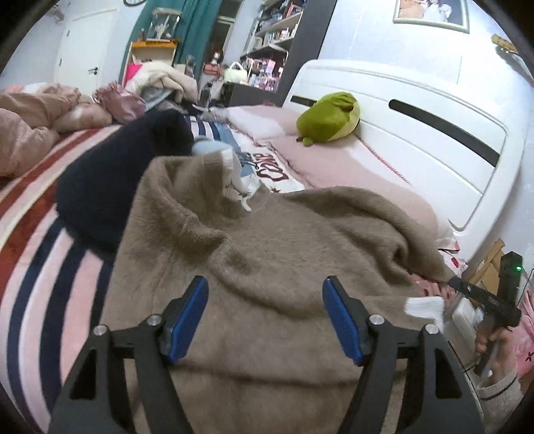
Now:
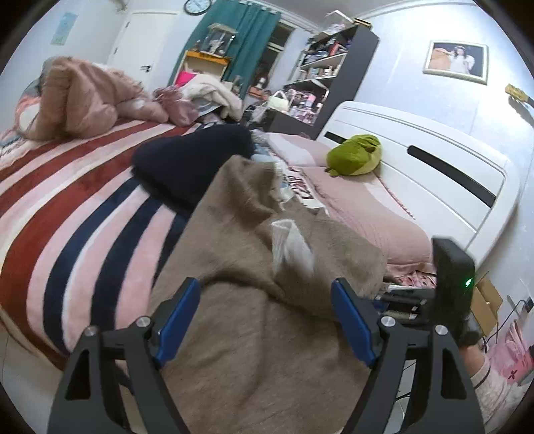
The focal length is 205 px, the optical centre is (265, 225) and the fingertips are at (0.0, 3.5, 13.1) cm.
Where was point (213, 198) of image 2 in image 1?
[136, 234]
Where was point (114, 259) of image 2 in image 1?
[47, 344]
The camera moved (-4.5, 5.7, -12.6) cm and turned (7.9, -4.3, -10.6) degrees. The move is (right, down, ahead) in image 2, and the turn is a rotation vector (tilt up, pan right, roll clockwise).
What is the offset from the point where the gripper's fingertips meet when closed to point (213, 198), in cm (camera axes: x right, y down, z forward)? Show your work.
In image 1: (136, 234)
Lens distortion: too large to triangulate
Depth ≈ 32.5 cm
Right of the camera ≈ -8.5 cm
Down from the camera ≈ -4.4 cm
From the fingertips = (right, down, depth) - fingertips = (-8.5, -4.4, 32.5) - (0.0, 3.5, 13.1) = (-8.5, -7.9, 19.4) cm
Would the fingertips close on that exact spot? no
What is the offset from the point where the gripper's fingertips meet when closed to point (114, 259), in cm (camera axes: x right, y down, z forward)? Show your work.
In image 1: (47, 344)
Lens distortion: too large to triangulate
Depth ≈ 20.0 cm
Right of the camera ≈ -18.7 cm
Down from the camera ≈ 4.2 cm
From the fingertips = (right, down, depth) - fingertips = (-18.7, 4.2, 20.0) - (0.0, 3.5, 13.1) = (-18.7, 0.7, 6.9) cm
Would the fingertips close on that exact spot? no
